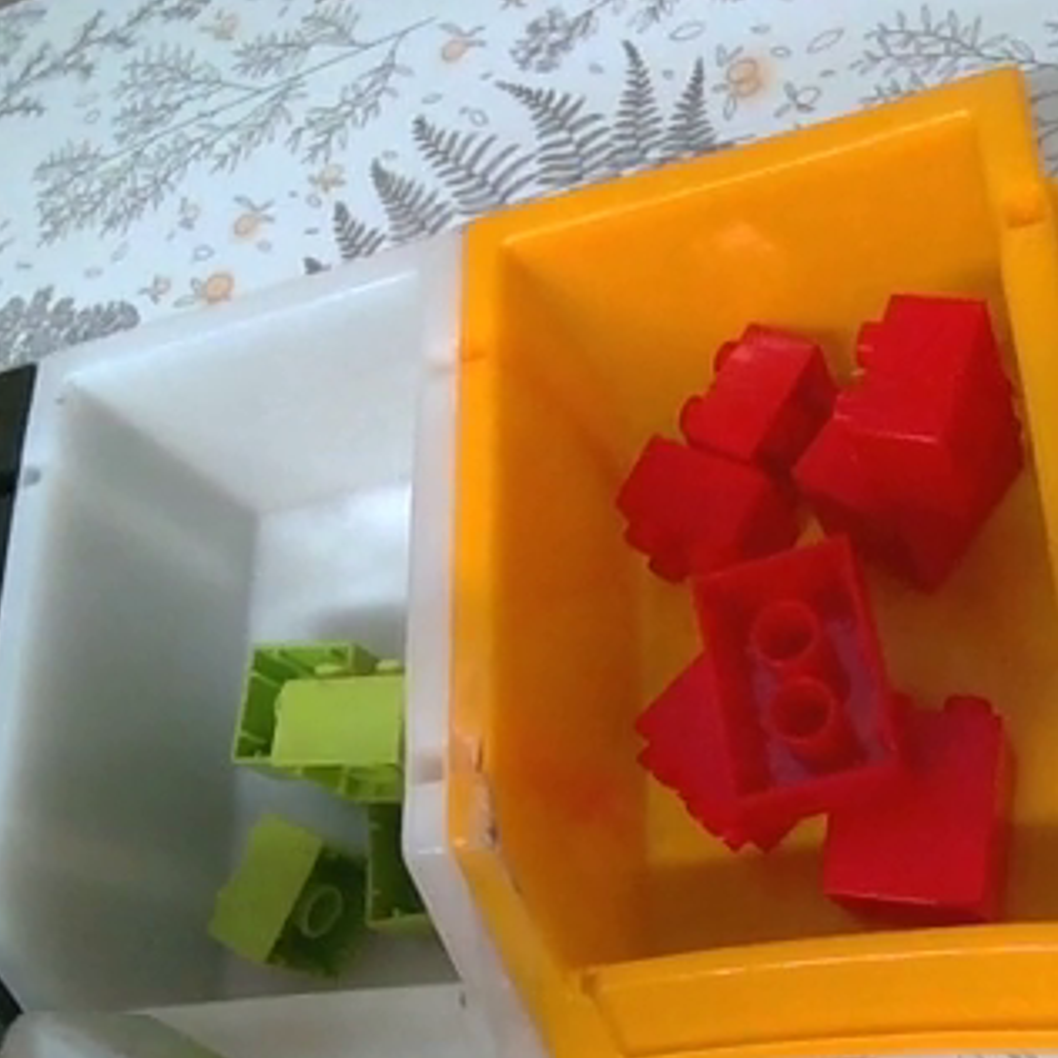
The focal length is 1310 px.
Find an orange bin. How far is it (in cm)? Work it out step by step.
Position in the image: (691, 986)
Opposite edges: (761, 141), (822, 1057)
Size in pixels = √((822 - 761)² + (1057 - 141)²) = 918 px
Actual size ≈ 18.1 cm
Depth = focal length × actual size / size in pixels = 1310 × 18.1 / 918 = 25.8 cm
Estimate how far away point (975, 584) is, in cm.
29.7
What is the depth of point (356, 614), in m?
0.360
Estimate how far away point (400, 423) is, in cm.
33.8
